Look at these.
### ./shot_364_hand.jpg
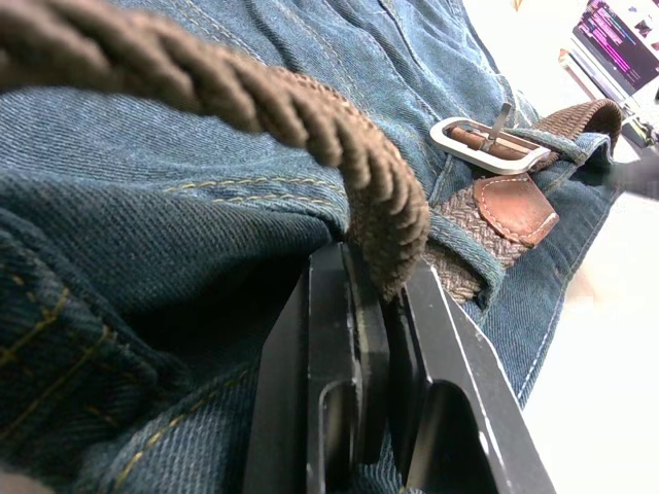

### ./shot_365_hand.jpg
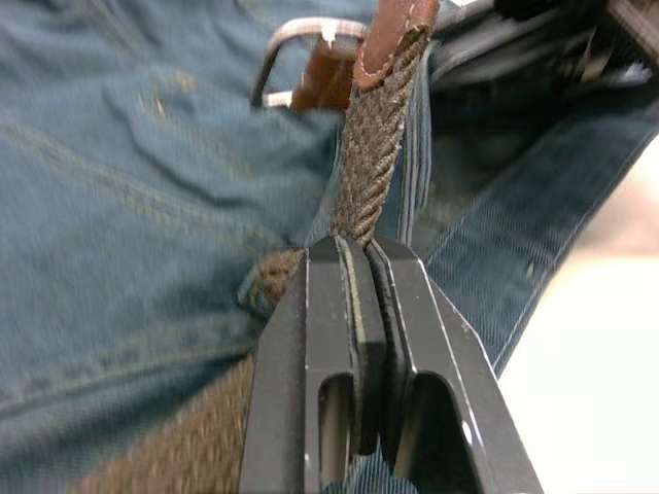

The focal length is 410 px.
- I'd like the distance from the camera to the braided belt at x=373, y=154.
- Roughly 8.9 centimetres.
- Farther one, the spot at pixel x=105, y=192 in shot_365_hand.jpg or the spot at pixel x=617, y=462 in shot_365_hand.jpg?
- The spot at pixel x=105, y=192 in shot_365_hand.jpg.
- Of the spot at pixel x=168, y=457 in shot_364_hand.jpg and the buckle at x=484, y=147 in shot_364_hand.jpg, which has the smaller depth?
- The spot at pixel x=168, y=457 in shot_364_hand.jpg.
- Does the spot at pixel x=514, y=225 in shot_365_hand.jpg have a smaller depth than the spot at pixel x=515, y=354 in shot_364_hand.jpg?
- No.
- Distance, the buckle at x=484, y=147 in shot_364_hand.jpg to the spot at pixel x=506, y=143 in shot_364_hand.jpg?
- Roughly 0.9 centimetres.
